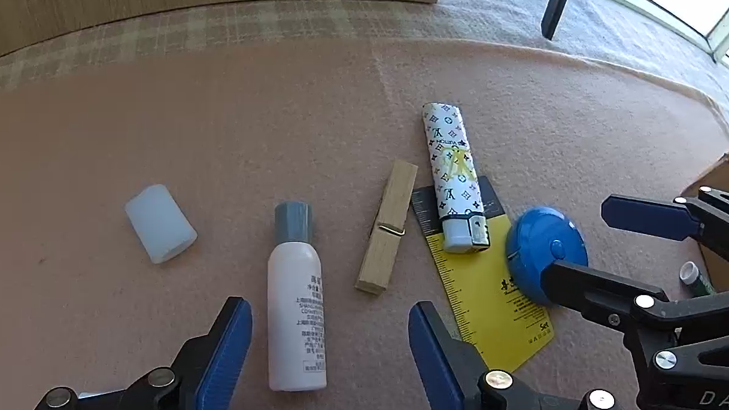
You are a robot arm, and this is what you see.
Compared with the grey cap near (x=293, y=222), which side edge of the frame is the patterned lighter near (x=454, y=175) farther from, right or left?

left

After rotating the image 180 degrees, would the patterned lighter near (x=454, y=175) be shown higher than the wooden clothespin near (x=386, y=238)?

no

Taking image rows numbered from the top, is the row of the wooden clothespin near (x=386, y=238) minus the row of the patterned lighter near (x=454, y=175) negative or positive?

positive

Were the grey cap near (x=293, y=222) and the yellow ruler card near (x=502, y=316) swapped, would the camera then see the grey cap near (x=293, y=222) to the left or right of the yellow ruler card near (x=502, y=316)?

right

